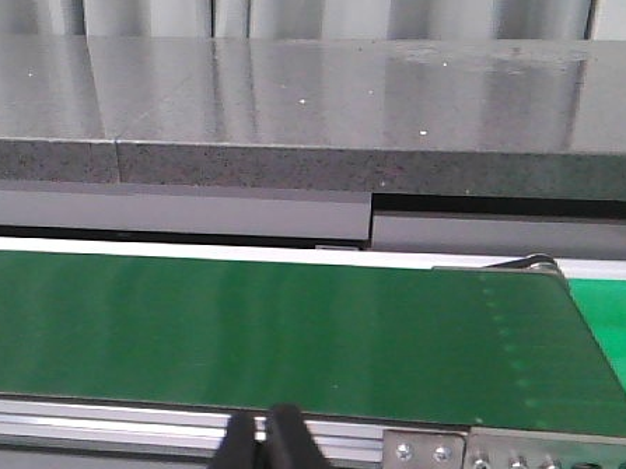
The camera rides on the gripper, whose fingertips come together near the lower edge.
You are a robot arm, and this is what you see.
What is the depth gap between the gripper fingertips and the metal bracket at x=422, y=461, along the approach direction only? 15 cm.
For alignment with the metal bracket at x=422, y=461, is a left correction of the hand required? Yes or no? No.
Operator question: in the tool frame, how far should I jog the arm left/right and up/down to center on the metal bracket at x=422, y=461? Right by 7 cm / down by 11 cm.
